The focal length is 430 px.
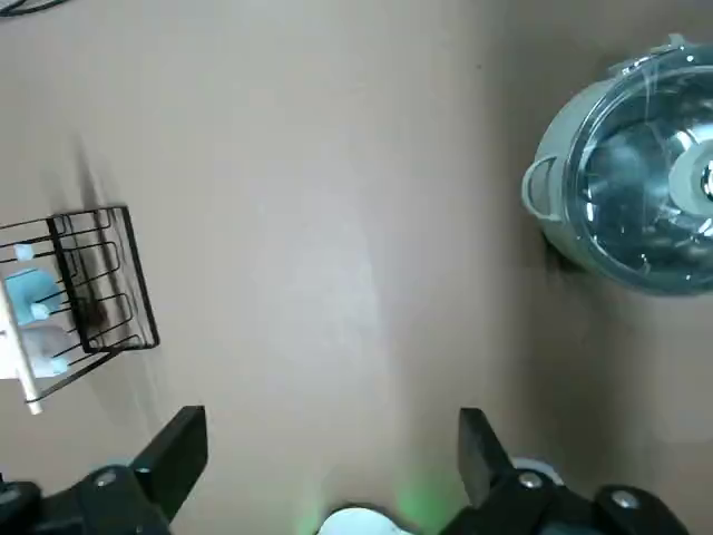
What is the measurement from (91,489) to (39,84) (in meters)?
0.748

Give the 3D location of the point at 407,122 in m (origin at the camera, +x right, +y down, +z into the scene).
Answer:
(0.065, -0.201, 0.572)

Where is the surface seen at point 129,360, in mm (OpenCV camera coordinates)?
(-380, 144, 714)

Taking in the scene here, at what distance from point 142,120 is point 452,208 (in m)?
0.461

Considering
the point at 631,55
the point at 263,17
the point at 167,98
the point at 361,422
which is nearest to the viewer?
the point at 631,55

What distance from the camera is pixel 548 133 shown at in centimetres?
51.2

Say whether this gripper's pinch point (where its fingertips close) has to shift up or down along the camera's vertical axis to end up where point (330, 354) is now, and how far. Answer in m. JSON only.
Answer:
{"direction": "down", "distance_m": 0.074}

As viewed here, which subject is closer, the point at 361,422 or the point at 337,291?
the point at 337,291

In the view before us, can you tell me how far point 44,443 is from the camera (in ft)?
2.557

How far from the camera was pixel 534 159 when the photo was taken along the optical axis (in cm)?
56.1

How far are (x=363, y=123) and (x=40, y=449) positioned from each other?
32.03 inches

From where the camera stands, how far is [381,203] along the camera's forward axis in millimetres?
600

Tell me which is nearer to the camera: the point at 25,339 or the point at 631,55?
the point at 631,55

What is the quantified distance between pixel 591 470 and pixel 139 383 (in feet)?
2.403

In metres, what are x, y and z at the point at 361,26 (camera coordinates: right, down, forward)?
(0.004, -0.319, 0.552)

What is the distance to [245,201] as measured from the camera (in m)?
0.625

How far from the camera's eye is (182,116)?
0.610m

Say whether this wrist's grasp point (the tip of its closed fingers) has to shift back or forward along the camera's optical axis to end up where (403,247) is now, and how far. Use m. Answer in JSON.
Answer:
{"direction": "forward", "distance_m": 0.454}

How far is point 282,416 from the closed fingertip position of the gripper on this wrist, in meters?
0.583

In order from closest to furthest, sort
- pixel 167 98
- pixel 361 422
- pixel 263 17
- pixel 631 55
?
pixel 631 55, pixel 263 17, pixel 167 98, pixel 361 422

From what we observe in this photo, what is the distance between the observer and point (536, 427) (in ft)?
2.115

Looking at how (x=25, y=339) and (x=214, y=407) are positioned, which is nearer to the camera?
(x=25, y=339)

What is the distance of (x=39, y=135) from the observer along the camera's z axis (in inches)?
25.41

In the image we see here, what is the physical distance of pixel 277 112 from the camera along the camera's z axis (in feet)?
1.939

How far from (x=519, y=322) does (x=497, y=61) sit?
1.142ft

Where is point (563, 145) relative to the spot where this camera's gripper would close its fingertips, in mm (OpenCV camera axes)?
(223, -185, 294)

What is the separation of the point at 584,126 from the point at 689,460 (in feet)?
1.745
